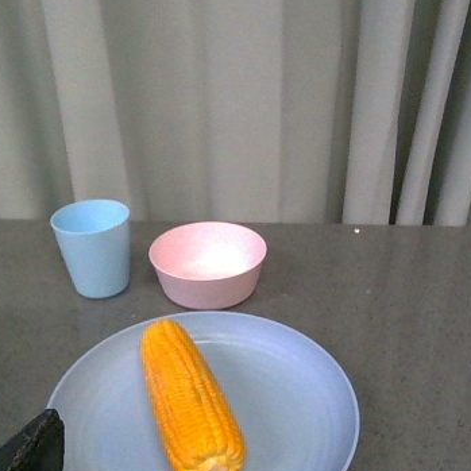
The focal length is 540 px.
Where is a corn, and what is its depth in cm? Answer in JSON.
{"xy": [201, 436], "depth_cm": 34.3}
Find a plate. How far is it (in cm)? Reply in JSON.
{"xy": [290, 396], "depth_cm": 42.9}
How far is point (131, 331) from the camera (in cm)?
46.2
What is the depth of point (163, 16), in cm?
59.0
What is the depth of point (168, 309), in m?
0.55
